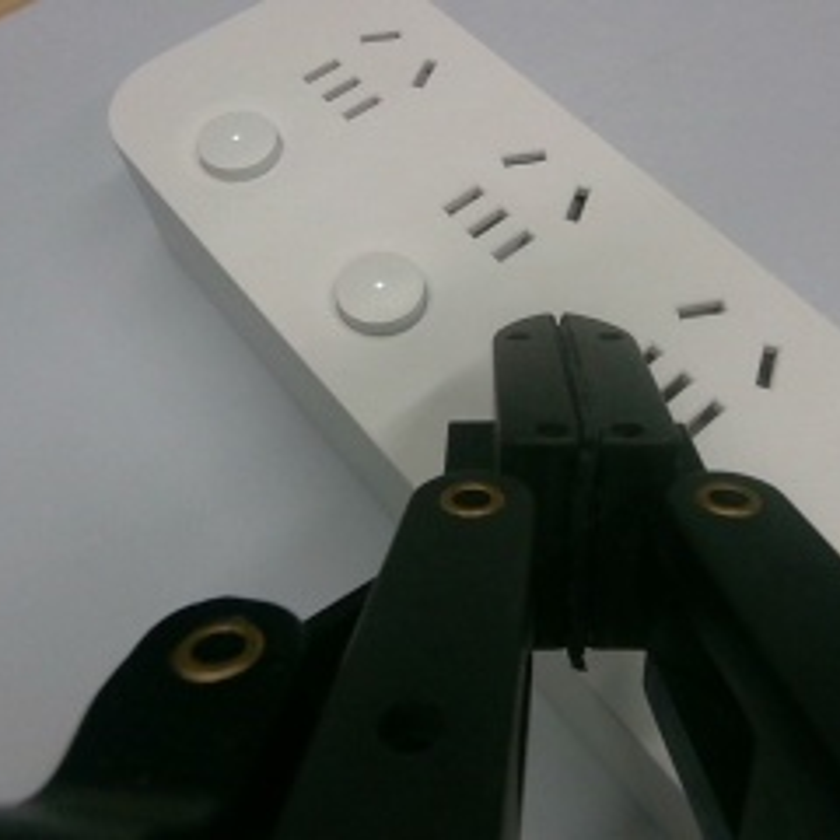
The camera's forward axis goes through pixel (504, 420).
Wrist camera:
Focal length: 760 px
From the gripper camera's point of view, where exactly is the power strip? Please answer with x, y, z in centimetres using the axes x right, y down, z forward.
-1.9, -3.7, 13.1

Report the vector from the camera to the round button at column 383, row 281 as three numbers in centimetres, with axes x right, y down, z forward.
-2.0, -2.2, 12.2

